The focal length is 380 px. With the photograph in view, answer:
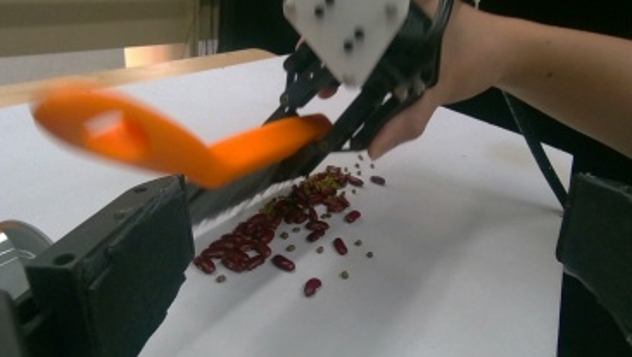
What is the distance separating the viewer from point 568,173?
18.35 inches

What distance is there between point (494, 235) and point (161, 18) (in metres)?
1.73

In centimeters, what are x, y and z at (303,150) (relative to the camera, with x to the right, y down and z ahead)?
(-0.8, -1.8, 24.9)

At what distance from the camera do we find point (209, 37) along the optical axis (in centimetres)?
185.9

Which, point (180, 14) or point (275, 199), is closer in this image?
point (275, 199)

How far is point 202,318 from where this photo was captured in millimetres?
214

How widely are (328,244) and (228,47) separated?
4.821 feet

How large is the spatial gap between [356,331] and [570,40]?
250 mm

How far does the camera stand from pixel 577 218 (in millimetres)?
82

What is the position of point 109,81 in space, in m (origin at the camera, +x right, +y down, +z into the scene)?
(-0.262, -0.123, 0.490)

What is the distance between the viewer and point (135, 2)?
5.048 ft

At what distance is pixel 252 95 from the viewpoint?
508 mm

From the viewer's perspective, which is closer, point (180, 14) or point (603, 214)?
point (603, 214)

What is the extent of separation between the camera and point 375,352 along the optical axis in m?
0.21

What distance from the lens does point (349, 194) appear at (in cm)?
34.6

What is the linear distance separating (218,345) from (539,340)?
0.661 feet

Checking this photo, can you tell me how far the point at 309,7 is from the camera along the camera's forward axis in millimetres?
165

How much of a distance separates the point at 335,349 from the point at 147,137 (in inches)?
5.89

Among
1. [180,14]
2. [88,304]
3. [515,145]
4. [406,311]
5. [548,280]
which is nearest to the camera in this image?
[88,304]

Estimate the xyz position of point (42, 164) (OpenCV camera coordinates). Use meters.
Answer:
(-0.216, -0.011, 0.306)

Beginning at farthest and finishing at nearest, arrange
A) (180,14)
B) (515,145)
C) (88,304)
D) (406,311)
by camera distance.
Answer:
1. (180,14)
2. (515,145)
3. (406,311)
4. (88,304)

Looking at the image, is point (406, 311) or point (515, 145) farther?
point (515, 145)

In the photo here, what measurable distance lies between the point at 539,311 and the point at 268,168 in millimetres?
216
